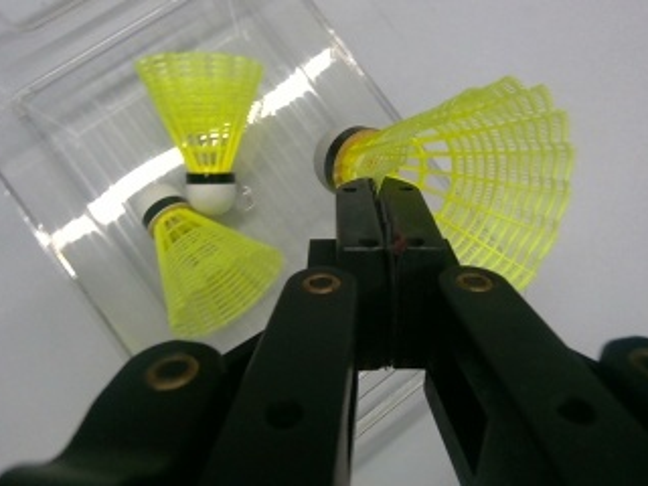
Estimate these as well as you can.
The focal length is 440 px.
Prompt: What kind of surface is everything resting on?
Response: Everything rests on a plain, pale white or grey surface.

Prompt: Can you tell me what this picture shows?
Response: A black gripper reaches toward a yellow shuttlecock, with two more yellow shuttlecocks lying in a clear plastic container on a pale surface.

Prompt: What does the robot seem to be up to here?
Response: It seems to be picking up shuttlecocks or placing them in a clear plastic container.

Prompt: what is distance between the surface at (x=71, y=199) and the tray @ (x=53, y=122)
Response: roughly 4.7cm

